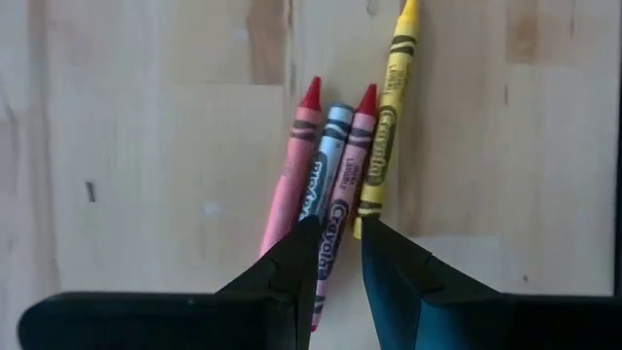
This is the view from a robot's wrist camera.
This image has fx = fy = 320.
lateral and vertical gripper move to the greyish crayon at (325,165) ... Left: 0.006 metres / up: 0.021 metres
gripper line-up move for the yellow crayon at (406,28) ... Right: 0.024 metres / up: 0.067 metres
